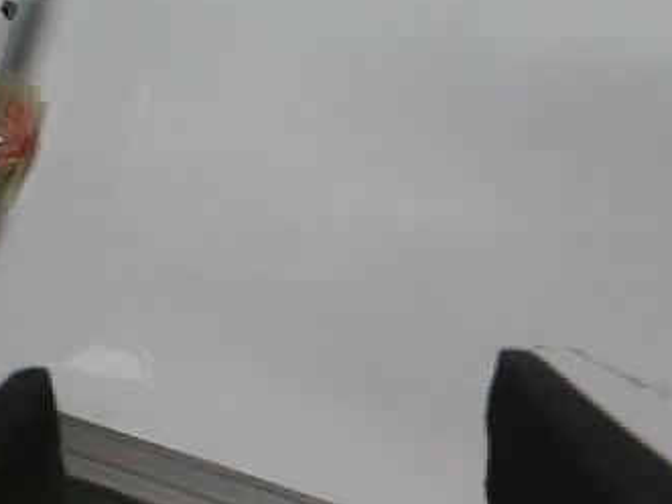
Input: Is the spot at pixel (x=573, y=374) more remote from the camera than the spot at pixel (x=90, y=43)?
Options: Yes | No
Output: No
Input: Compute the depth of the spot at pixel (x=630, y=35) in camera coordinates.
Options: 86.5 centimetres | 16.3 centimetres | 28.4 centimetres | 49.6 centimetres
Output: 28.4 centimetres
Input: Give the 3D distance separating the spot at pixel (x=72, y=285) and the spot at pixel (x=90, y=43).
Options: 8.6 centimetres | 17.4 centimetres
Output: 8.6 centimetres
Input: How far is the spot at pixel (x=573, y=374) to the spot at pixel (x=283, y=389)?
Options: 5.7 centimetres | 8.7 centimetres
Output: 8.7 centimetres
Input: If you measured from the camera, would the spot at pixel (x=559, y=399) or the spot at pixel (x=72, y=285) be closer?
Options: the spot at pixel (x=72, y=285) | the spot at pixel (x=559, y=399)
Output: the spot at pixel (x=559, y=399)
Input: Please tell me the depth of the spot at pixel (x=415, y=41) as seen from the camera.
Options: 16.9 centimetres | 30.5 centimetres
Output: 30.5 centimetres
